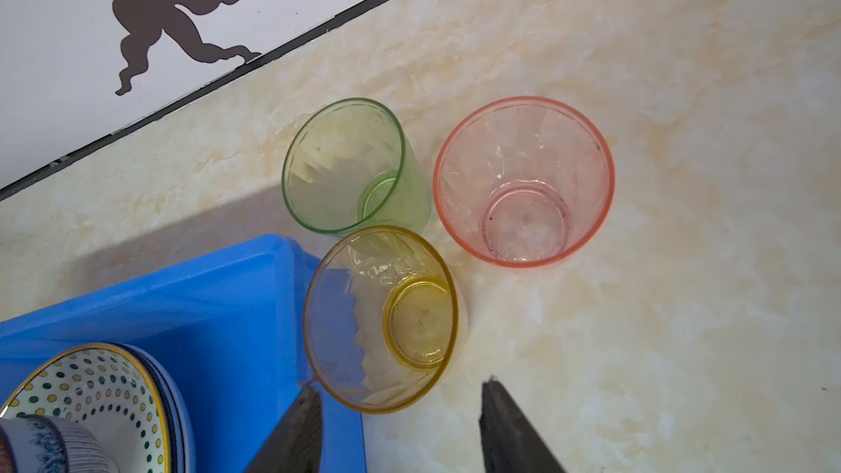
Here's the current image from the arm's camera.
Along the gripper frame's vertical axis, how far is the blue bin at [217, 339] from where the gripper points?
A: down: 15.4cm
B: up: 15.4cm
A
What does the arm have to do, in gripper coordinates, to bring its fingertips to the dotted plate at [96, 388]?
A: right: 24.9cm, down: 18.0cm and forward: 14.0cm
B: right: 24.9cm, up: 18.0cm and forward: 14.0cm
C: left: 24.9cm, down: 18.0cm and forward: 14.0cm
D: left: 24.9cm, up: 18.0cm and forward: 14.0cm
C
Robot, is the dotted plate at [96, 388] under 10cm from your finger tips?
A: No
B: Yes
A
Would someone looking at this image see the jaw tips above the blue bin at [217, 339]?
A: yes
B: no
B
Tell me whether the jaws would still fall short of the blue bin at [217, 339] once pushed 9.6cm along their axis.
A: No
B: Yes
B
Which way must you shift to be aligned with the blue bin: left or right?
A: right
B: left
B
